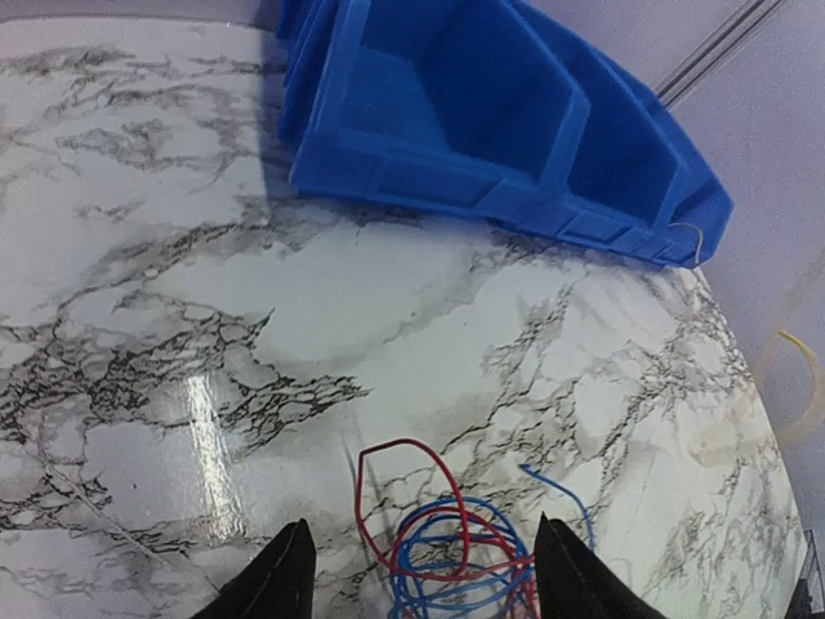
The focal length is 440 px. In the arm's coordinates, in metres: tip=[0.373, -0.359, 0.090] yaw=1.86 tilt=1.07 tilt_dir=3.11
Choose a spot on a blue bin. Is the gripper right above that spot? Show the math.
Blue bin: at (436, 106)
Where the gripper would land: (322, 548)
Offset right in the picture ≈ 0.055 m
Offset up in the picture ≈ 0.327 m
Picture right, in the arm's axes = (cos(yaw), sin(yaw)) = (cos(1.86), sin(1.86)) = (-0.285, 0.958)
Picture up, in the arm's axes = (-sin(yaw), cos(yaw)) = (-0.958, -0.285)
Move = offset right × picture right + offset up × picture up = 0.055 × (-0.285, 0.958) + 0.327 × (-0.958, -0.285) = (-0.329, -0.041) m
Target = tip + move = (0.373, -0.359) + (-0.329, -0.041) = (0.044, -0.400) m
Length of the move = √((-0.329)² + (-0.041)²) = 0.332 m
Lined up (within 0.02 m)? 0.332 ≥ 0.02, so no
